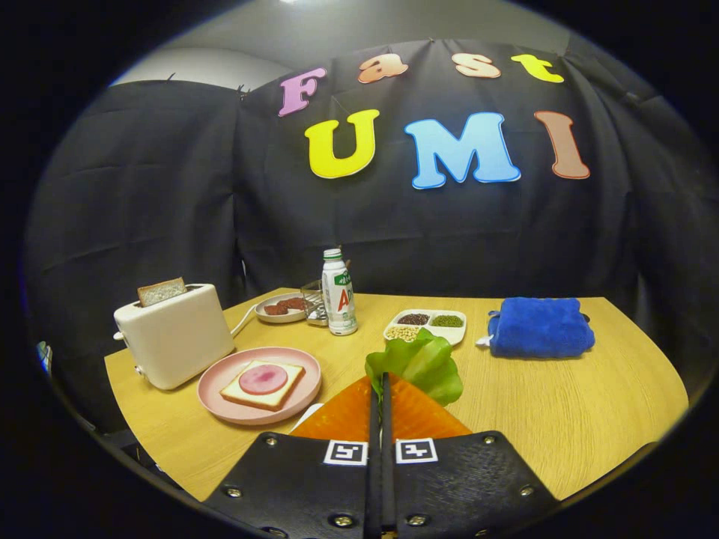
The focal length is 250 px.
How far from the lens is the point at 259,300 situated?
0.858 meters

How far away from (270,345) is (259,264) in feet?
2.169

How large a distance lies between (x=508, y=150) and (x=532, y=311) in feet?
1.888

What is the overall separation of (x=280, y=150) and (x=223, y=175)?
0.343m

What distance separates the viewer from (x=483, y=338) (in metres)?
0.387

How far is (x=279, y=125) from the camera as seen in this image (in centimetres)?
89.1

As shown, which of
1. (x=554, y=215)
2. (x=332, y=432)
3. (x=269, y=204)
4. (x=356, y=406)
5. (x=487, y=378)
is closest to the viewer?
(x=332, y=432)

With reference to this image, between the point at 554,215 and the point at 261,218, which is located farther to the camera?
the point at 261,218

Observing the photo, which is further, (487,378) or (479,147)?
(479,147)

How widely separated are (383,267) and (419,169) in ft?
1.292

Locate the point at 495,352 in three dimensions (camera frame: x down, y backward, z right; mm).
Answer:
(158, -339, 223)

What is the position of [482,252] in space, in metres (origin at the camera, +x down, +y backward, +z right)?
(-0.062, -0.680, 0.373)

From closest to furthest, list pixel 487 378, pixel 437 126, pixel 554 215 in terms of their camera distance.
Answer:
pixel 487 378 < pixel 554 215 < pixel 437 126

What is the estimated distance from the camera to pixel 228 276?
42.46 inches

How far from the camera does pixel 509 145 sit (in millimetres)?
561

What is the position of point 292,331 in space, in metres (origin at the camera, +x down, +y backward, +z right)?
(0.169, -0.564, -0.165)

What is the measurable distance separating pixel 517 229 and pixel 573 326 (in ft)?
1.439

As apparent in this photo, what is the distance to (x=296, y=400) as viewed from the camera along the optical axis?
0.288 meters

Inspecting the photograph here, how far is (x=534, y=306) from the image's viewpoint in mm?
358

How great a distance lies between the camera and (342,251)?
871 mm

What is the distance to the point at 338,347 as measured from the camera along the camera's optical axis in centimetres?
46.5

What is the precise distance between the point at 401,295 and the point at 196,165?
3.687 ft

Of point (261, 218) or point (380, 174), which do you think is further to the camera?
point (261, 218)
